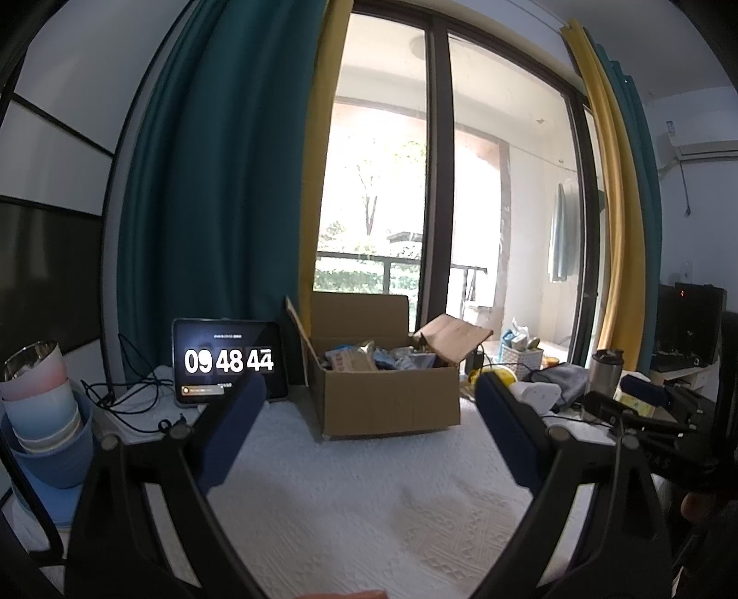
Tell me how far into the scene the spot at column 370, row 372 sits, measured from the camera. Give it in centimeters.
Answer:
~46.7 centimeters.
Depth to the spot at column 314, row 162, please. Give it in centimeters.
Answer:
~56.1 centimeters.
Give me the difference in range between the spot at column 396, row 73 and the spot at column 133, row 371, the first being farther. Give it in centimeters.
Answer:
~26.1 centimeters.
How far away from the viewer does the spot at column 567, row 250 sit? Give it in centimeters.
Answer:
~103.7 centimeters.
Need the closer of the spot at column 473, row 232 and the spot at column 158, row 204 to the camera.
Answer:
The spot at column 158, row 204.
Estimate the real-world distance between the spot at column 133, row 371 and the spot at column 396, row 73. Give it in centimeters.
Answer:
~114.3 centimeters.
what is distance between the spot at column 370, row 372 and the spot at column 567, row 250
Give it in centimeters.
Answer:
~112.3 centimeters.
